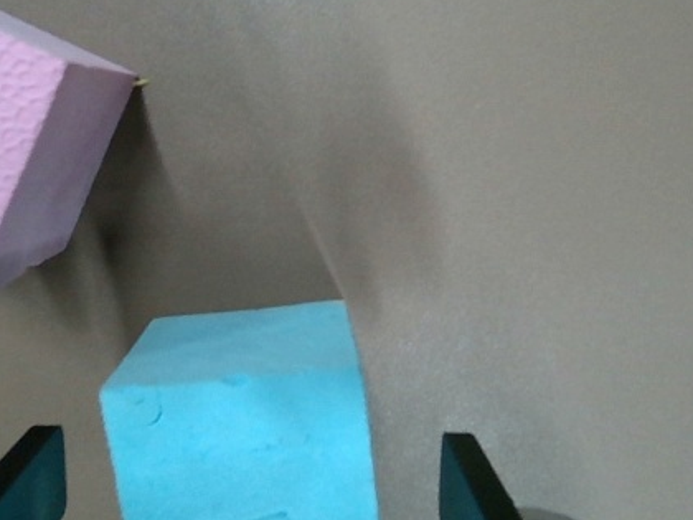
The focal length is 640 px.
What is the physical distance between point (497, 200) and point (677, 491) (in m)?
0.12

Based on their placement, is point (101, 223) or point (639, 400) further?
point (639, 400)

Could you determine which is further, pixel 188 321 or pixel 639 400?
pixel 639 400

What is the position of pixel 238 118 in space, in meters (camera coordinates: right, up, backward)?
(-0.033, 0.043, -0.191)

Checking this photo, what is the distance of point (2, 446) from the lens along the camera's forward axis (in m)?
0.21

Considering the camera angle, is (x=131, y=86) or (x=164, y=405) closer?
(x=164, y=405)

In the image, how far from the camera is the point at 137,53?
185 mm

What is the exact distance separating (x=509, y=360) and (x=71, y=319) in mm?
141

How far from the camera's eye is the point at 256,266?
0.20 meters

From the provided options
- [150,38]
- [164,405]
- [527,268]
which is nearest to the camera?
[164,405]

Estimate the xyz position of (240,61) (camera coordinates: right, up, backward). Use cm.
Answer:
(-3.2, 6.0, -18.8)

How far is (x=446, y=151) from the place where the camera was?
0.20 metres

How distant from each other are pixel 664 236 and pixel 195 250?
0.15 meters

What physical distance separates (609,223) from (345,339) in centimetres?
9.5

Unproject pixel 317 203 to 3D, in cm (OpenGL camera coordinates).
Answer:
(-0.9, 1.8, -19.8)

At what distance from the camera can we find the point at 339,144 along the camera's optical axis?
19.5 cm

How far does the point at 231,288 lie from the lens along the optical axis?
202 mm

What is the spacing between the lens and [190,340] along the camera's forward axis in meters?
0.18

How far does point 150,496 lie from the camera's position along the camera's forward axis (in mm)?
151

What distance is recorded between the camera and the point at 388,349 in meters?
0.21

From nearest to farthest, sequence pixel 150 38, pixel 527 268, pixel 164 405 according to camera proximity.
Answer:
pixel 164 405
pixel 150 38
pixel 527 268

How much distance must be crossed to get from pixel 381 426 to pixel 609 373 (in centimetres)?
7.5

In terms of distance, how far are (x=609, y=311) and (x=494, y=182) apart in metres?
0.06
